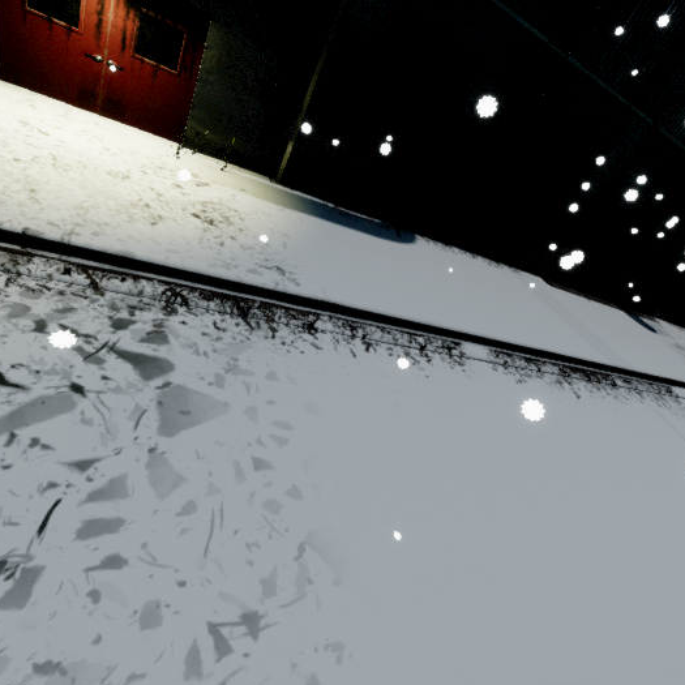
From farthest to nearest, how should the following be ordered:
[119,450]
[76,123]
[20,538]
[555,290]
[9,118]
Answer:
[555,290] → [76,123] → [9,118] → [119,450] → [20,538]

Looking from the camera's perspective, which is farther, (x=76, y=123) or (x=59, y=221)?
(x=76, y=123)

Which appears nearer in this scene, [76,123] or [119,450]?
[119,450]

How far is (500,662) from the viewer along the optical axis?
3313 mm

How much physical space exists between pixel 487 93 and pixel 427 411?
7.93 m

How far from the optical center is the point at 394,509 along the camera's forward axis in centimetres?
398

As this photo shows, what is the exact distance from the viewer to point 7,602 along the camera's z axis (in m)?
2.39

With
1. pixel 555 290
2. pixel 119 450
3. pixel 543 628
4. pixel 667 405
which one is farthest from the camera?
pixel 555 290

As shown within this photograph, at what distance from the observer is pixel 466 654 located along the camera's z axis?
3242 mm

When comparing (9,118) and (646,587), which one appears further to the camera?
(9,118)

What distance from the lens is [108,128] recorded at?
294 inches

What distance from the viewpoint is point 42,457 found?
3.02 metres

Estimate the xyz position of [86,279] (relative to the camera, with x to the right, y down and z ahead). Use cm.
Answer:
(-271, -68, 447)

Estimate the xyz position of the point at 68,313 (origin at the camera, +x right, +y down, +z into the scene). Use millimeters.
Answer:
(-2666, -289, 4111)

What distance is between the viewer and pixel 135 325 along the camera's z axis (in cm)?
437

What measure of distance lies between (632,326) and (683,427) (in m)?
5.45

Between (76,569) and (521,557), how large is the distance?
3.82m

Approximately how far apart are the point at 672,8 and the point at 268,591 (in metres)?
13.8

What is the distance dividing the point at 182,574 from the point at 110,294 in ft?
10.0

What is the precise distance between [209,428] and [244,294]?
2.25m

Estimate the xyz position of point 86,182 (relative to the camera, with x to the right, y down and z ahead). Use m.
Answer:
(-3.49, -2.20, 5.67)

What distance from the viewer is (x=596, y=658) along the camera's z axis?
3.70 m

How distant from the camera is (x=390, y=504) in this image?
4.00m
